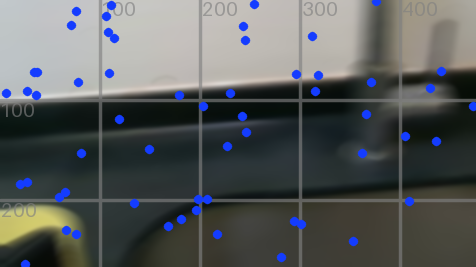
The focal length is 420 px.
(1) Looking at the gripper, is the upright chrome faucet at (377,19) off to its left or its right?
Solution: Confirmed: right.
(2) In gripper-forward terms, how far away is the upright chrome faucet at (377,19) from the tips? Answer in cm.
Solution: I'd say 31 centimeters.
